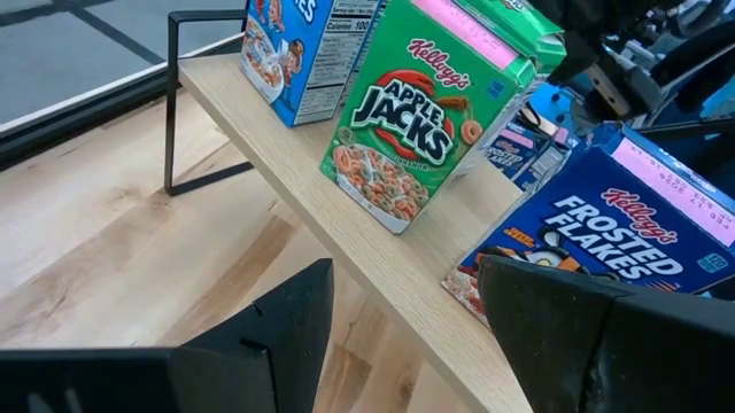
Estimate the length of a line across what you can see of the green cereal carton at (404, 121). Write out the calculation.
True size ≈ 12.5 cm
Edges: (350, 195), (478, 23)
Size in the image = √((478 - 350)² + (195 - 23)²) = 214 px
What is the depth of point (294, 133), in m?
0.262
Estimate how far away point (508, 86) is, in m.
0.164
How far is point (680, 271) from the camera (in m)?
0.158
